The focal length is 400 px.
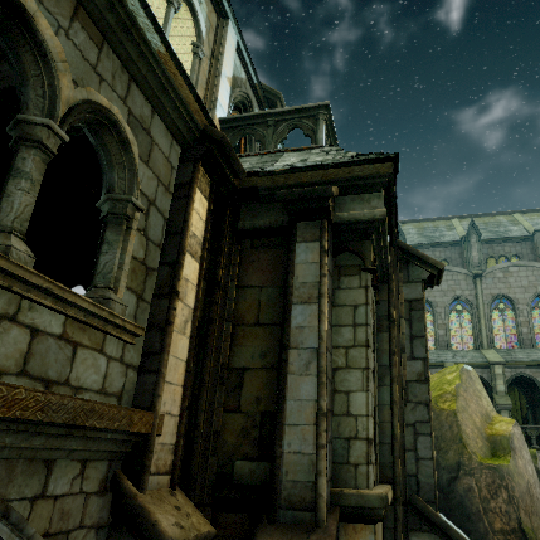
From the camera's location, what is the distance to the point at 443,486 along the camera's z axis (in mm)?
7865

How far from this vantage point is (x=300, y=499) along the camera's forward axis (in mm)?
3988

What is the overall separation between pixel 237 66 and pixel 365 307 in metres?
7.56

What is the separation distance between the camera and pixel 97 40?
3.97m

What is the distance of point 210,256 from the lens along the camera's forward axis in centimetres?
582

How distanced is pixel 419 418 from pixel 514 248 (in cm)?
3509

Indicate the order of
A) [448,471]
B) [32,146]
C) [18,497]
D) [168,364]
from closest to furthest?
[18,497] → [32,146] → [168,364] → [448,471]

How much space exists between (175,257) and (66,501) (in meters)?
2.44

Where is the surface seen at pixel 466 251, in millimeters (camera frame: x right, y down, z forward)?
(16505, -1528, 32676)

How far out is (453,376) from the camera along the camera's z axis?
10384mm

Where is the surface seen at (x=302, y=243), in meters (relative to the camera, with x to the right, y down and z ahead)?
(0.45, -0.33, 5.36)

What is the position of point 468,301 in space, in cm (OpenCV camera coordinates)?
(1581, 252, 3045)

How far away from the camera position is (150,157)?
180 inches

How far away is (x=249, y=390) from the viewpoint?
4970 mm

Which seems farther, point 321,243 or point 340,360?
point 321,243

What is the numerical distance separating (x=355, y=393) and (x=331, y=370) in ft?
1.31

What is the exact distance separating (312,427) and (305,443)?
0.19 m

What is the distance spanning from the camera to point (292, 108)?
8.21m

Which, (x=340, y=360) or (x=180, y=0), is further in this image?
(x=180, y=0)

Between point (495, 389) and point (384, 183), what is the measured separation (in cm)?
2460

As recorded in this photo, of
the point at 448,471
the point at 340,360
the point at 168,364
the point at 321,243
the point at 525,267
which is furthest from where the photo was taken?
the point at 525,267

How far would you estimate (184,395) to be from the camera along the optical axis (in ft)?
14.0

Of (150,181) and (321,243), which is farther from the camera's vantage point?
(321,243)
